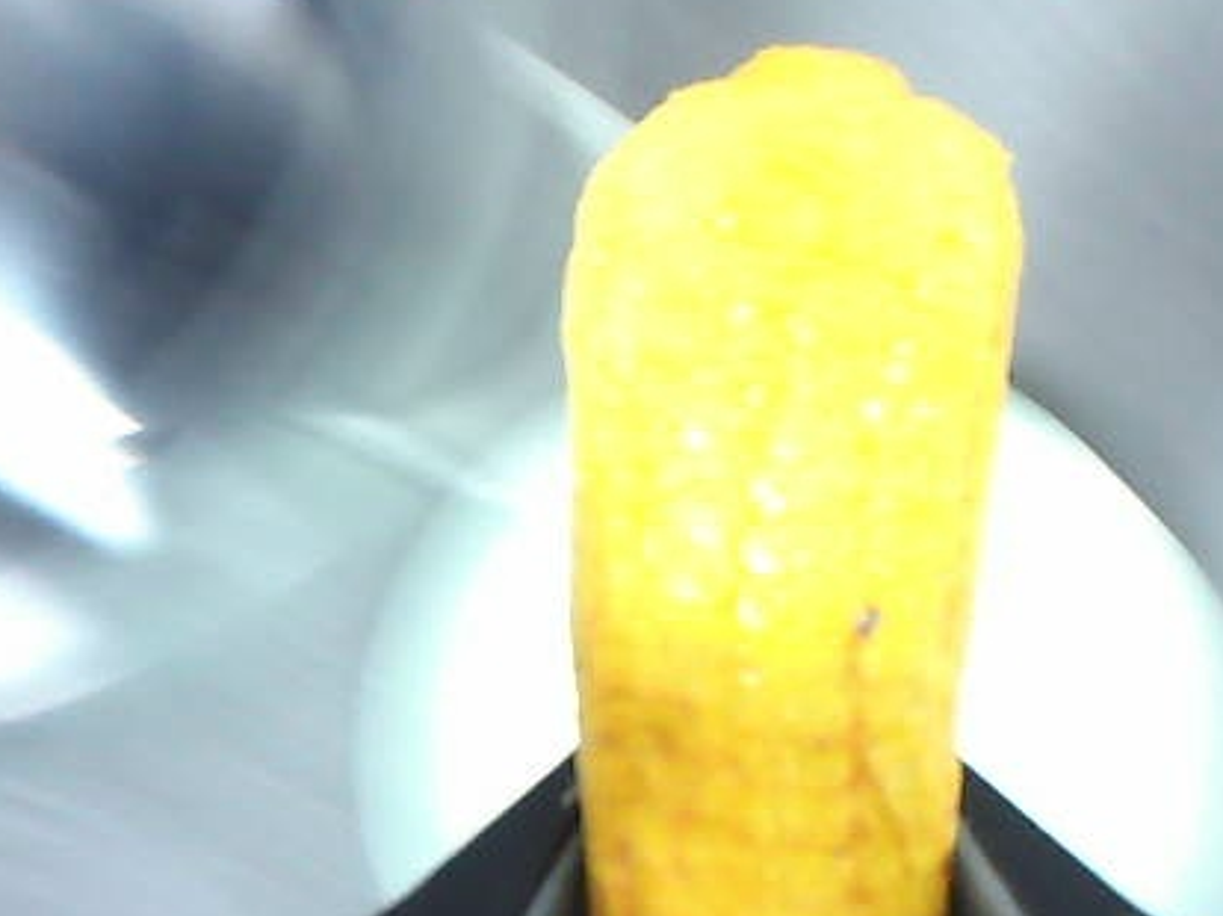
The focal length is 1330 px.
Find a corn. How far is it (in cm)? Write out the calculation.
Pixel: (784, 583)
Edges: (573, 632), (962, 656)
Span in the image = √((962 − 573)² + (656 − 632)²) = 390 px
Physical span ≈ 3.0 cm
Distance from the camera = focal length × physical span / span in the image = 1330 × 3.0 / 390 = 10.2 cm
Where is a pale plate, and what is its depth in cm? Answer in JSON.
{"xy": [1141, 675], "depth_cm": 34.5}
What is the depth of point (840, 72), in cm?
10.7
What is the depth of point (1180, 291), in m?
0.356
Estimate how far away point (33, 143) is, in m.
0.301
